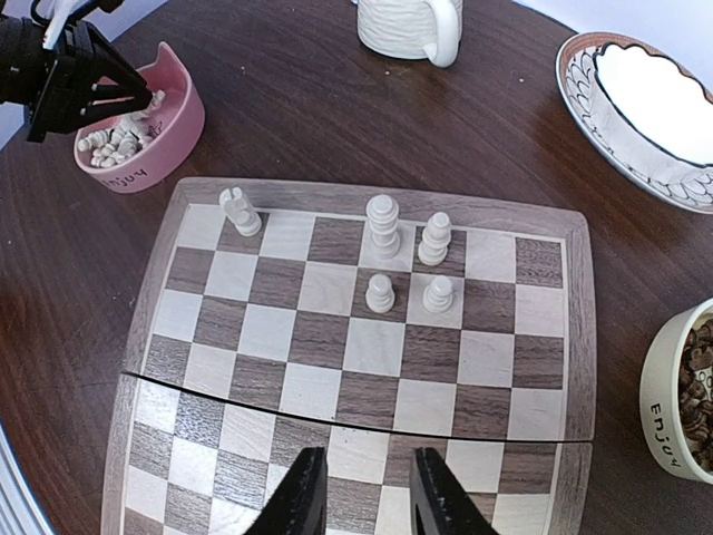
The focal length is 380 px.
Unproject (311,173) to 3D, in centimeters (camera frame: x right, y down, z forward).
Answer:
(-3.8, -6.7, 27.3)

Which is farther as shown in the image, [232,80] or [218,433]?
[232,80]

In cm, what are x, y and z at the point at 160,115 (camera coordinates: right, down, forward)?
(-18.7, -13.8, 29.9)

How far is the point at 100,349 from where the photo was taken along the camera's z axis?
0.236 meters

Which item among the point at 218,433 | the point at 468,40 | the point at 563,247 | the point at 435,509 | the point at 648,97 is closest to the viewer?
the point at 435,509

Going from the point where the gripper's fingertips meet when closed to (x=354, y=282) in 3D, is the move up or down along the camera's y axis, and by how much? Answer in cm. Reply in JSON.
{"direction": "up", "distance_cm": 4.4}

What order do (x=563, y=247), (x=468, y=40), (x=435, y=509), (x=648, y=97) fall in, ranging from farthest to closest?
(x=468, y=40) > (x=648, y=97) > (x=563, y=247) > (x=435, y=509)

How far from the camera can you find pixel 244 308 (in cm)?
21.3

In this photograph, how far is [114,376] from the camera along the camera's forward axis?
228 millimetres

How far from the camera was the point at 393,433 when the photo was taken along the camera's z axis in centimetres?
18.2

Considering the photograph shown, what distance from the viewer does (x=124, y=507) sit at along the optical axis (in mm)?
171

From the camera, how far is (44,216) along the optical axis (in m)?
0.290

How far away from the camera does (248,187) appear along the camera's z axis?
0.800 feet

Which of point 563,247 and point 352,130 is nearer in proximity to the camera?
point 563,247

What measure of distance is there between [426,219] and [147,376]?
19.8cm

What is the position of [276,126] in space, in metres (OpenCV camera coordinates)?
(-0.071, -0.114, 0.294)

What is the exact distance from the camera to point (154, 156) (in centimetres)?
25.8

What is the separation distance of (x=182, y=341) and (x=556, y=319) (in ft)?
0.725

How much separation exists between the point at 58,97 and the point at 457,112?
0.972ft

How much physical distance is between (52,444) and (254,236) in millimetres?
244

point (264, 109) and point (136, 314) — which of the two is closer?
point (136, 314)

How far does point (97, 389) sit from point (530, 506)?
298 mm

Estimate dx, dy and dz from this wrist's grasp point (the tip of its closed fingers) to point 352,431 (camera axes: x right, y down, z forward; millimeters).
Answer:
(-7, 32, 92)

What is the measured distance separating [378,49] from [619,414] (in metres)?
0.351

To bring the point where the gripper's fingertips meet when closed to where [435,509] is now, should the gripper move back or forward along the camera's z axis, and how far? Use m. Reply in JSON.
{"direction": "back", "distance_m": 0.026}

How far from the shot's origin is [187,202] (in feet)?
0.801

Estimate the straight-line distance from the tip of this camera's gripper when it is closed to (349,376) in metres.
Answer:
0.103
